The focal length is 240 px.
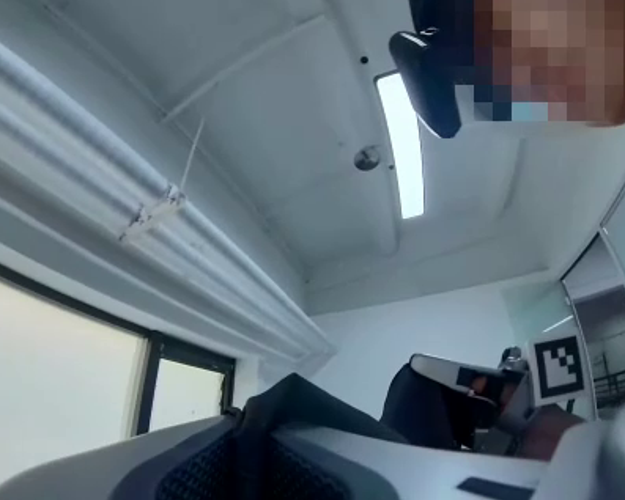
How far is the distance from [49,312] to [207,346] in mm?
1134

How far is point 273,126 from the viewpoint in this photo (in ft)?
6.24

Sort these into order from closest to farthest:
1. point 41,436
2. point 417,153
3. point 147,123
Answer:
point 41,436 → point 147,123 → point 417,153

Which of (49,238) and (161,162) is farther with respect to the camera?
(161,162)

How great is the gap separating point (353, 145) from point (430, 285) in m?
1.77

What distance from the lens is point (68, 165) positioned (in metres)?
0.53

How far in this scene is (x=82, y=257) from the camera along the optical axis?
756 millimetres

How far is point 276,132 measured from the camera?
1951 millimetres

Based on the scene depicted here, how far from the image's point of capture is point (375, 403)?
2179 mm

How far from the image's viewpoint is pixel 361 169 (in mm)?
1862

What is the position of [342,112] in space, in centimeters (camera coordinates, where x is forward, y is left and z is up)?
(190.9, -27.8, 109.8)

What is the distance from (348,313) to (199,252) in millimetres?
2243

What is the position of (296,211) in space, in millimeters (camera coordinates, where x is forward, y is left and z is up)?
(2675, 164, 424)

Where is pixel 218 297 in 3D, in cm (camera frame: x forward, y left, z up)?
(141.4, 59.6, -29.9)

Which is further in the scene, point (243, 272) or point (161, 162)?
point (161, 162)

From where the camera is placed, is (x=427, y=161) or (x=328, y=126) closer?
(x=328, y=126)

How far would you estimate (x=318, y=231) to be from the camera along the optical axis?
298.3 cm

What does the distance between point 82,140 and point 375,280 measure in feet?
10.06

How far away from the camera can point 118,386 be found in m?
0.92

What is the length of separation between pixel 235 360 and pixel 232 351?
292 millimetres

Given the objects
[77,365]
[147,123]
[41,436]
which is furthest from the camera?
[147,123]

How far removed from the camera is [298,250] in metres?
3.21

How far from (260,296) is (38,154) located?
1283 mm
